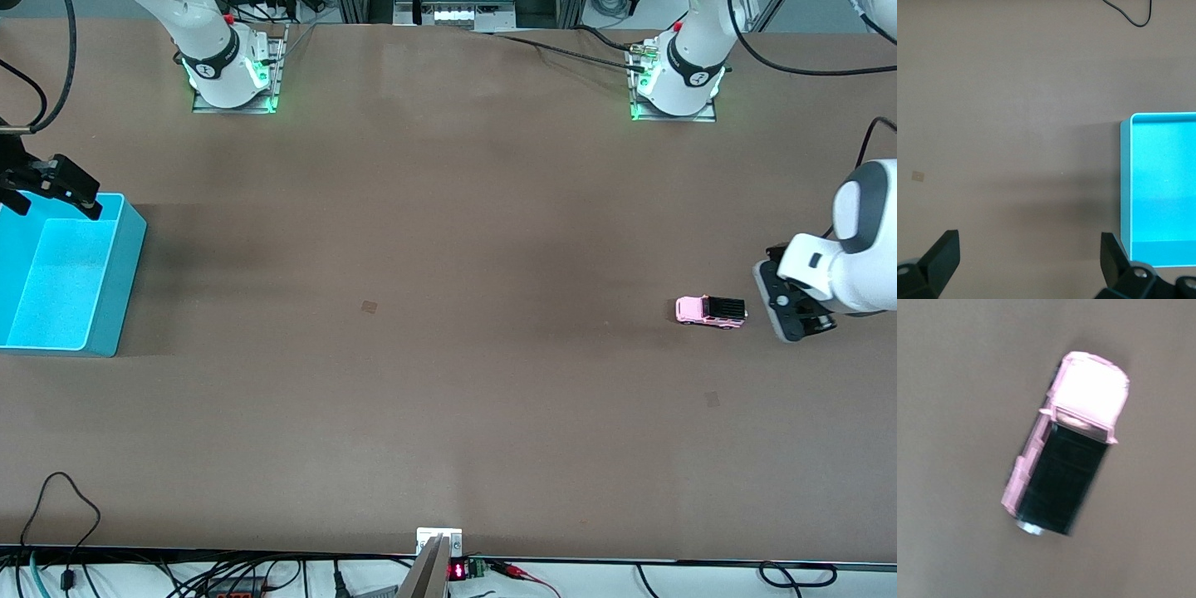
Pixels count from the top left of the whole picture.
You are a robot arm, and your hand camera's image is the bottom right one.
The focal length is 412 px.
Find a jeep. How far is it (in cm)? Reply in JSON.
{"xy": [1069, 443], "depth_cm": 27.1}
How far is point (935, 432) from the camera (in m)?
0.30
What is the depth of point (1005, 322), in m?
0.29
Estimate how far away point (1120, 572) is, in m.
0.35
